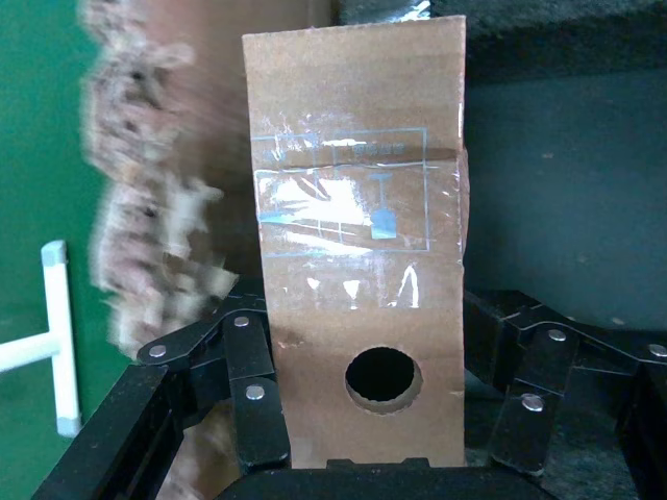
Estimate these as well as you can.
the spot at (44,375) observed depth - 42.2 cm
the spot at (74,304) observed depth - 42.0 cm
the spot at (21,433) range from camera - 43.0 cm
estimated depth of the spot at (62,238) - 40.7 cm
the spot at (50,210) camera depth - 40.2 cm
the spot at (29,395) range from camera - 42.7 cm
